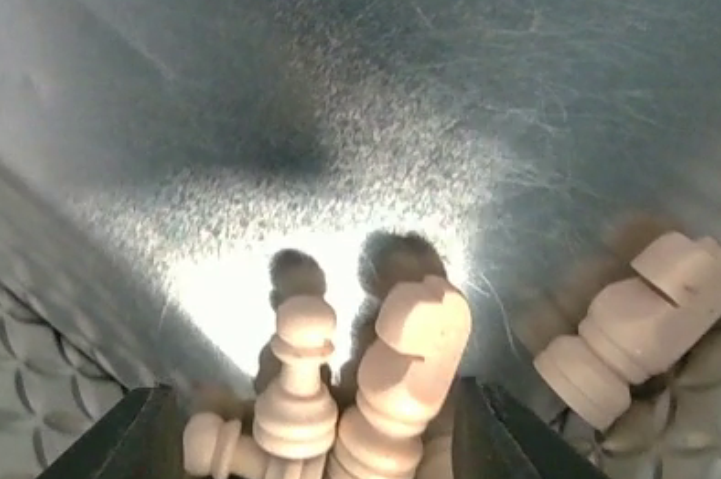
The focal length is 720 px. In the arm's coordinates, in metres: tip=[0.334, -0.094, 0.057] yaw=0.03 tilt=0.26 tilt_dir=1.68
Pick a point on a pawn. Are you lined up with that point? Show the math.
Pawn: pixel (297, 414)
Spot straight below the gripper: (323, 319)
Error right in the image: about -0.004 m
Error up in the image: about -0.016 m
Image right, in the arm's axes = (cos(yaw), sin(yaw)) = (cos(0.03), sin(0.03)) = (1.000, 0.030)
Image up, in the arm's axes = (-sin(yaw), cos(yaw)) = (-0.030, 1.000)
Move = error right * image right + error up * image up = -0.004 * (1.000, 0.030) + (-0.016) * (-0.030, 1.000) = (-0.004, -0.016) m
Goal = tip + move = (0.334, -0.094) + (-0.004, -0.016) = (0.330, -0.110) m
Length of the move = sqrt((-0.004)^2 + (-0.016)^2) = 0.016 m
Lined up (within 0.02 m)? 0.016 < 0.02, so yes
